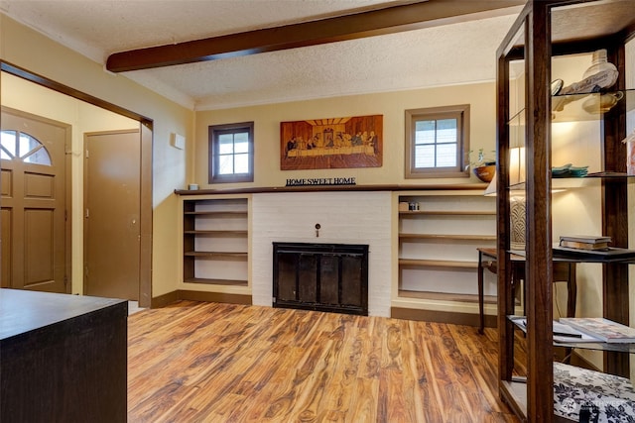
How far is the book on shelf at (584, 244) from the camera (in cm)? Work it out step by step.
Endpoints: (559, 245), (608, 246)
True size ≈ 24.5 cm
Size in pixels = √((608 − 559)² + (246 − 245)²) = 49 px
Focal length ≈ 290 px
Depth = focal length × true size ÷ size in pixels = 290 × 24.5 ÷ 49 = 145.0 cm
